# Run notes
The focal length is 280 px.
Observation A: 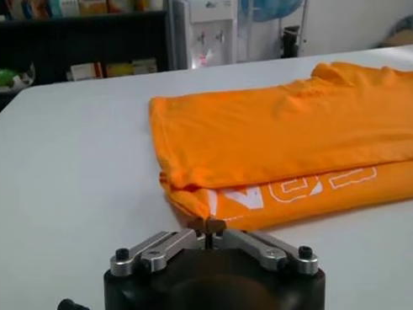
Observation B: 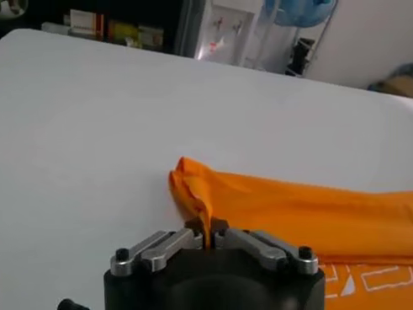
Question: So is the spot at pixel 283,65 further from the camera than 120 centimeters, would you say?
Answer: Yes.

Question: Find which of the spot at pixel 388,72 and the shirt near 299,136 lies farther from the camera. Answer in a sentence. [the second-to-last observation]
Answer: Of the spot at pixel 388,72 and the shirt near 299,136, the more remote from the camera is the spot at pixel 388,72.

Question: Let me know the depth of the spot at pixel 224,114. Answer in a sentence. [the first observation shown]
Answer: As far as I can tell, the spot at pixel 224,114 is 42.5 centimeters from the camera.

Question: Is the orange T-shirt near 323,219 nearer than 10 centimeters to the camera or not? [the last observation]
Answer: No.

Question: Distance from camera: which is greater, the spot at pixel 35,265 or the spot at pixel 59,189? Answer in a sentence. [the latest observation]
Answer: Given the spot at pixel 35,265 and the spot at pixel 59,189, the farther one from the lens is the spot at pixel 59,189.

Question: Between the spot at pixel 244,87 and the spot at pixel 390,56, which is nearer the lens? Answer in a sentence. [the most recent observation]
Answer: Of the spot at pixel 390,56 and the spot at pixel 244,87, the shallower in depth is the spot at pixel 244,87.

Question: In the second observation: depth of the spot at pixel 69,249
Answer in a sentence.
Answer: The picture puts the spot at pixel 69,249 at a depth of 19.0 centimeters.

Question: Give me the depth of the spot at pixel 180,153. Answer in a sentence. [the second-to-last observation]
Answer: The camera is separated from the spot at pixel 180,153 by 33.4 centimeters.

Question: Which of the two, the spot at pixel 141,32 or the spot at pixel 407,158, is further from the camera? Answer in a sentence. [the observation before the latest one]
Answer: Between the spot at pixel 141,32 and the spot at pixel 407,158, the greater distance from the camera belongs to the spot at pixel 141,32.

